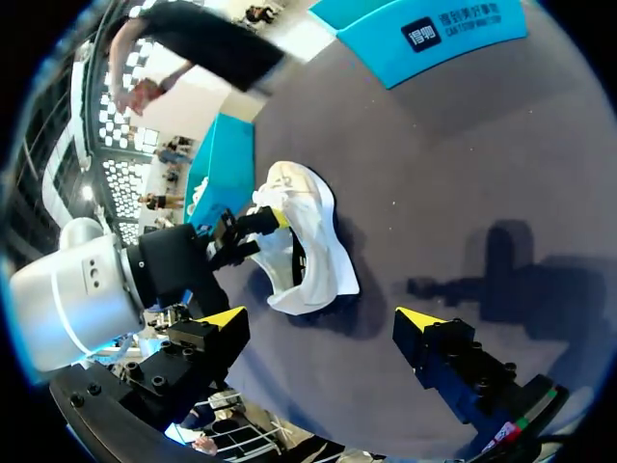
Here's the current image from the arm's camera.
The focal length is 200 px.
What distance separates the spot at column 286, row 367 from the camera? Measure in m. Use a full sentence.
The spot at column 286, row 367 is at a depth of 0.387 m.
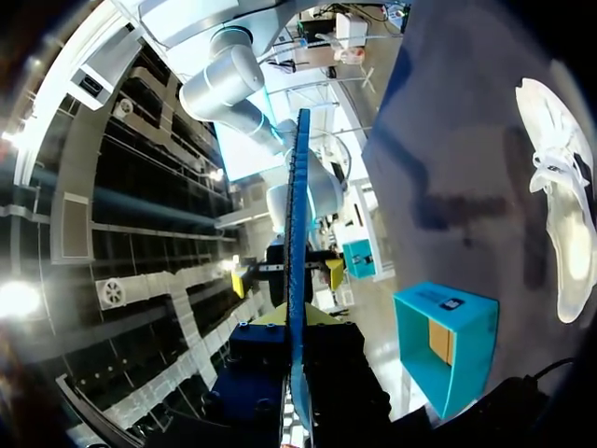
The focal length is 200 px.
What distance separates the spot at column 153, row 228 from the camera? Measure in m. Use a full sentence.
The spot at column 153, row 228 is at a depth of 4.071 m.
